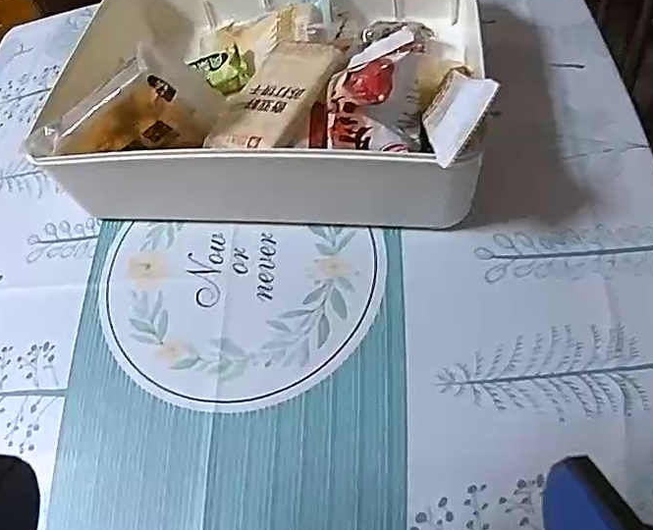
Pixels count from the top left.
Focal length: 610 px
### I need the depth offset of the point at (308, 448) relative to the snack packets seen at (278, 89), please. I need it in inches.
-2.6 inches.

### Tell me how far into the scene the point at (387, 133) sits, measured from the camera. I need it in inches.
14.5 inches.

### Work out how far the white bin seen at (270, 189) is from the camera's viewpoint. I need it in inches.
15.0 inches.

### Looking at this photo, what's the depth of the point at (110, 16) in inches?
18.9 inches.

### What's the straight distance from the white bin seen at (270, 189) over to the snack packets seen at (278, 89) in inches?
3.2 inches.

